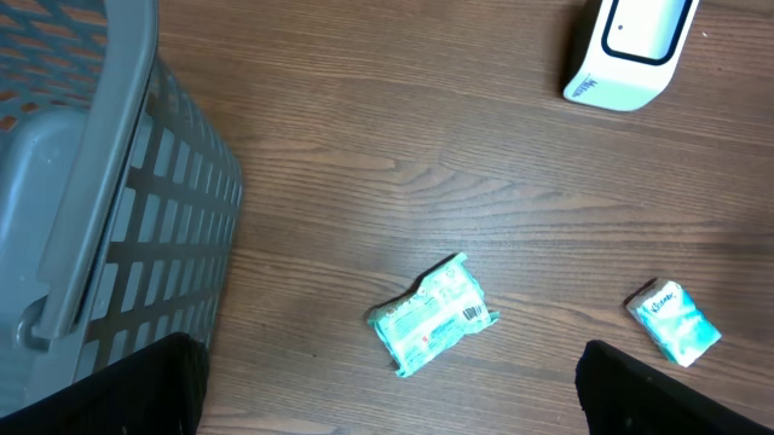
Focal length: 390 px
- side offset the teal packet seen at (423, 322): Right by 3.4 centimetres
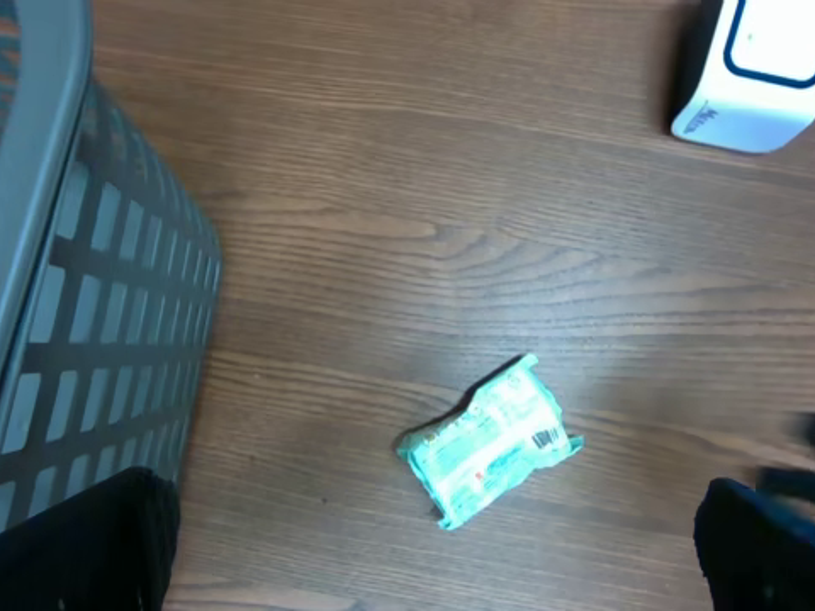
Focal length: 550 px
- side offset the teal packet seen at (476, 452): Right by 3.0 centimetres
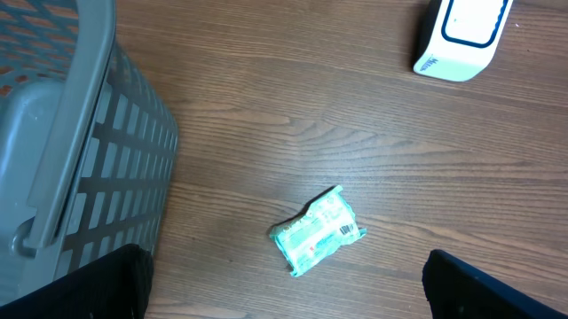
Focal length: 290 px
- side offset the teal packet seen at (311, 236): Right by 3.3 centimetres
